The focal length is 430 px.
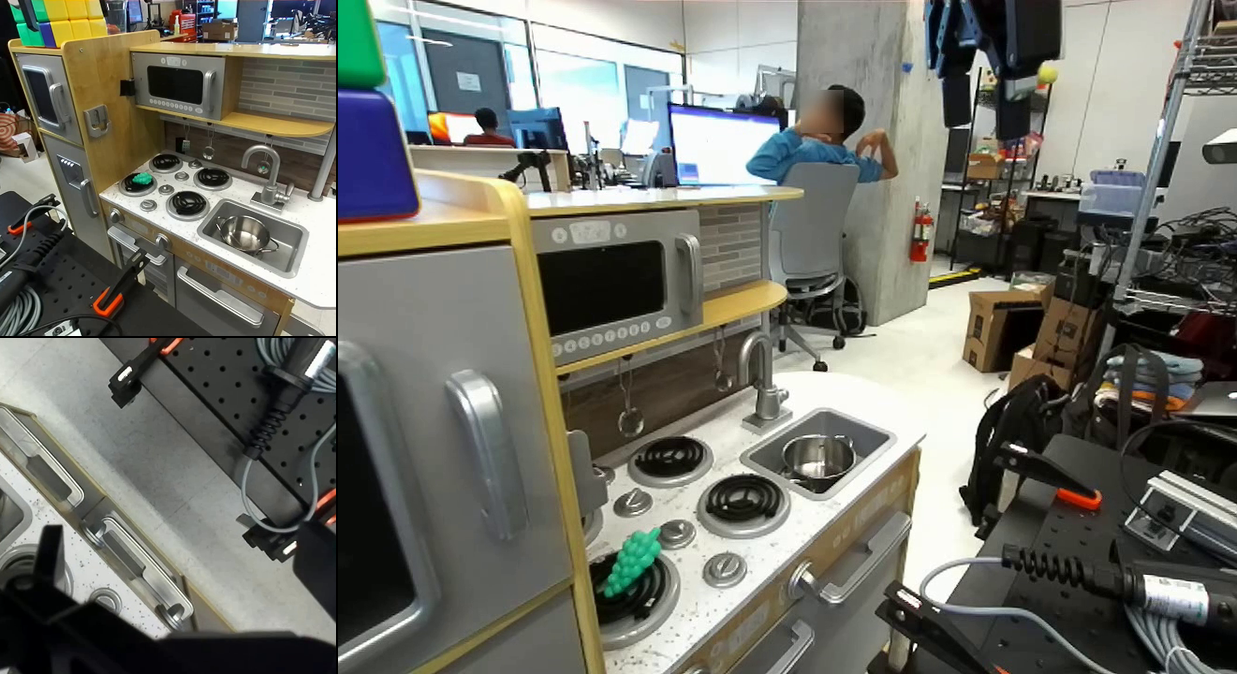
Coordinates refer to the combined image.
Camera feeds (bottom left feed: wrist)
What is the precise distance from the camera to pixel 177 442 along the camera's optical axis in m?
1.231

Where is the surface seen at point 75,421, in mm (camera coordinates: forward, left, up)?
(1239, 273, 250)

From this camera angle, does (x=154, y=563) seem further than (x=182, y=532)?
No

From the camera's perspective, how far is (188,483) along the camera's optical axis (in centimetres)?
124.2

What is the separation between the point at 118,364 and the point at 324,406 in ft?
2.726

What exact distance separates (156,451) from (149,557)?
492 millimetres

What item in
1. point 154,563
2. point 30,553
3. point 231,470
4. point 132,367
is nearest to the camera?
point 132,367

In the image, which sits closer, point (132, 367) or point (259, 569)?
point (132, 367)

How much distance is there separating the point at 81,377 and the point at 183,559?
1.999 ft

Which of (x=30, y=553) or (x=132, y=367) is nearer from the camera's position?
(x=132, y=367)

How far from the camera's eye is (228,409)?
0.515m

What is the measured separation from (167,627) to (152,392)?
1.223 feet

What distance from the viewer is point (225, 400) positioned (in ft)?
1.686

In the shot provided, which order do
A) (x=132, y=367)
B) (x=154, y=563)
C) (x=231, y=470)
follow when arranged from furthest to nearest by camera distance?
(x=154, y=563), (x=231, y=470), (x=132, y=367)

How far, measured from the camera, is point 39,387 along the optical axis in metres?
1.231

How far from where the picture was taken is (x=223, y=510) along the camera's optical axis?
1249 millimetres

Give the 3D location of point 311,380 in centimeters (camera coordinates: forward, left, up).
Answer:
(47.3, -14.9, 13.3)

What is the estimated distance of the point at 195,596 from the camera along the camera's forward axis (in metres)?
1.122

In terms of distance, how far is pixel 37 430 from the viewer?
99.8 cm

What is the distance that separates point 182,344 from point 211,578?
2.859 ft

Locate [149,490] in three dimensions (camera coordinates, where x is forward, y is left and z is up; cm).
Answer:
(124.8, 5.6, 4.6)

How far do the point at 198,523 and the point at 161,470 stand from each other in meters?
0.185

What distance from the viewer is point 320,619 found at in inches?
51.46
